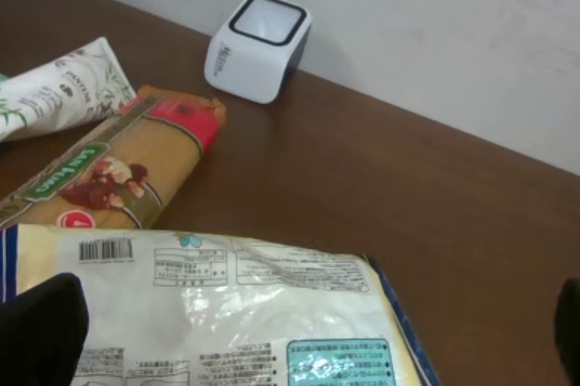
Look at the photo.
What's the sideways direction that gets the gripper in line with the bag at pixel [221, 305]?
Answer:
left
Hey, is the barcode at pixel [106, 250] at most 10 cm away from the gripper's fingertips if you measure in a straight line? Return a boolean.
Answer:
False
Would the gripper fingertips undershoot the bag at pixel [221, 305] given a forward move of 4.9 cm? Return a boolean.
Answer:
True
